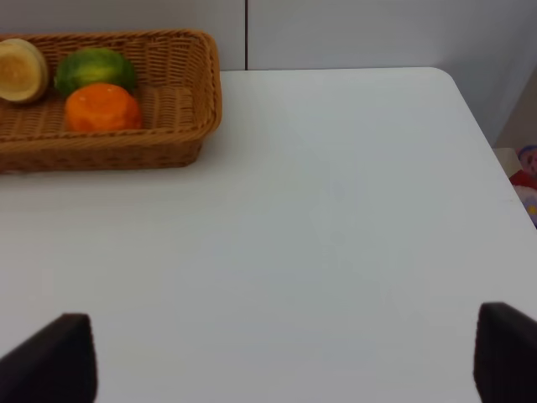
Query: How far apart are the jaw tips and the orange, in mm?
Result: ~438 mm
